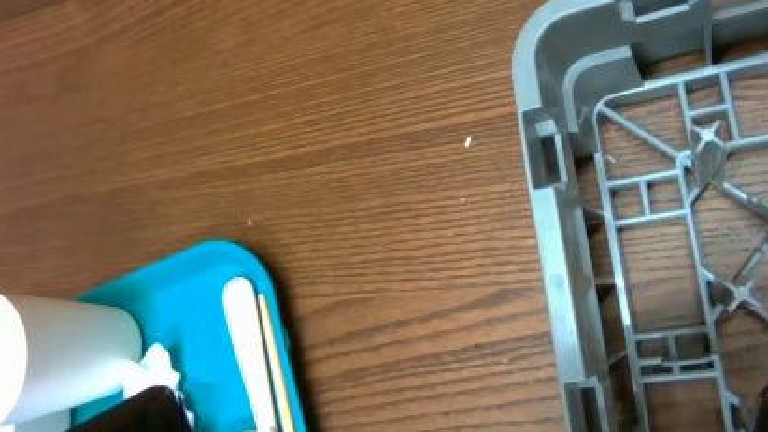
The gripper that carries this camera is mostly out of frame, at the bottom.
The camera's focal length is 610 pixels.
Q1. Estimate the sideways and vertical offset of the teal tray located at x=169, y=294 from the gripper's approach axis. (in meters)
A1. You'd move 0.199 m to the left and 0.151 m down.

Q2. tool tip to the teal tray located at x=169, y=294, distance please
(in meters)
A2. 0.363 m away.

